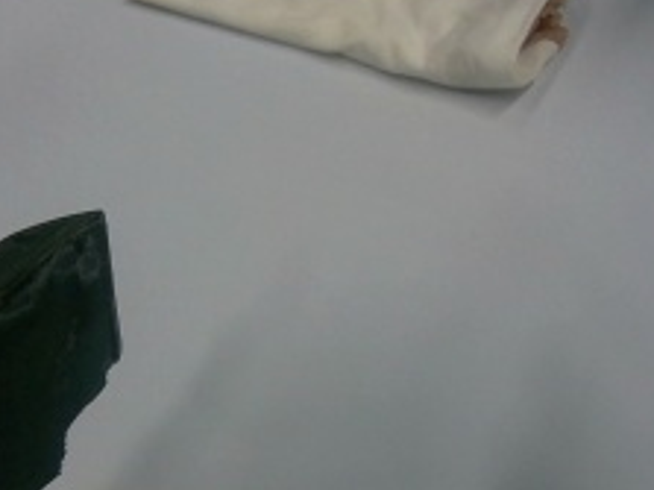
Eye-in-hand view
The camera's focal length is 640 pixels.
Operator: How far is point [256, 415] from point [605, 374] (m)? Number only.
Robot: 0.108
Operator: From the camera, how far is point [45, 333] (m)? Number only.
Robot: 0.076
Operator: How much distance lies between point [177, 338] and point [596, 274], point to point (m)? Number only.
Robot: 0.144
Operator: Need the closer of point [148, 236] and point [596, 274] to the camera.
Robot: point [596, 274]
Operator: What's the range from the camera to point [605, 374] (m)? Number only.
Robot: 0.191
